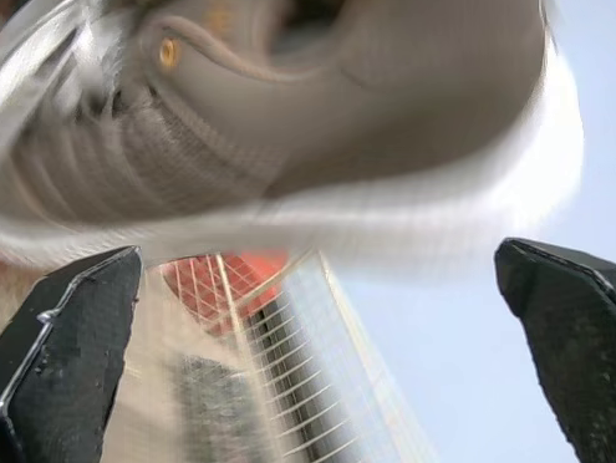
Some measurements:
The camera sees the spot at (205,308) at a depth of 28 in.
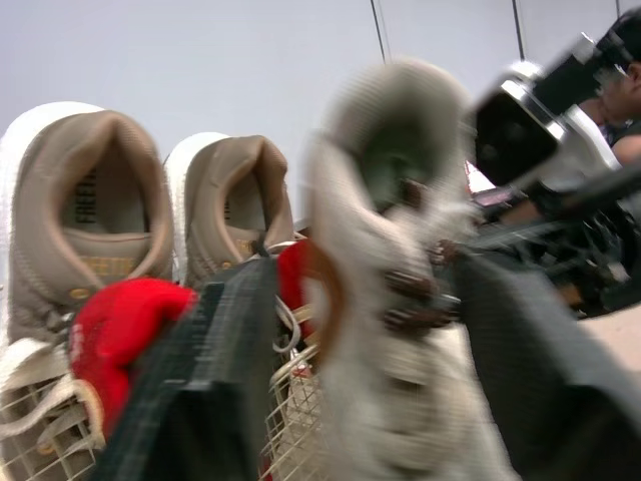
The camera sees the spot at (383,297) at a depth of 4 in.
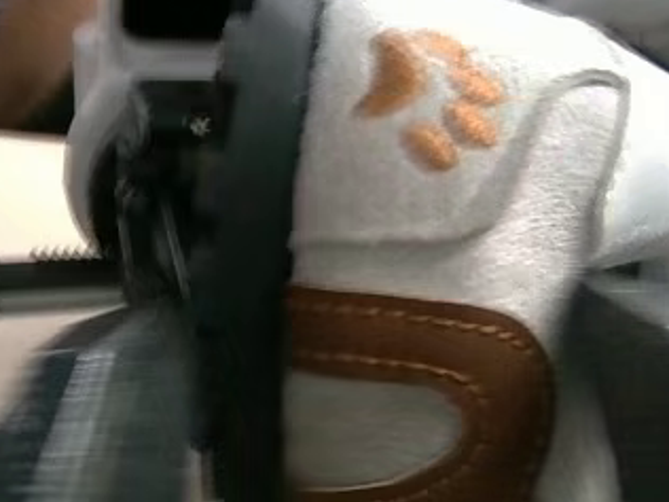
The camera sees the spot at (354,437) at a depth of 4 in.
